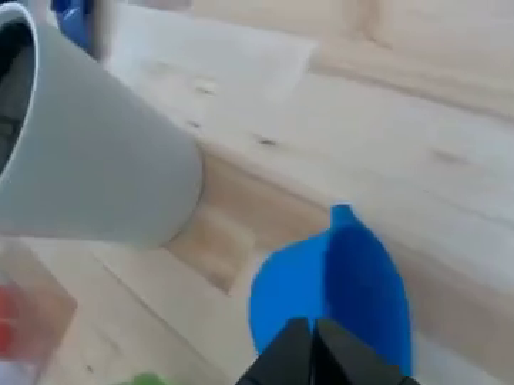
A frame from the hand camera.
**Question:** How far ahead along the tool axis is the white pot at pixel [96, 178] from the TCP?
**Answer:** 0.17 meters in the pointing direction.

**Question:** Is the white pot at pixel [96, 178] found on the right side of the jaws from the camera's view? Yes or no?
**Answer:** no

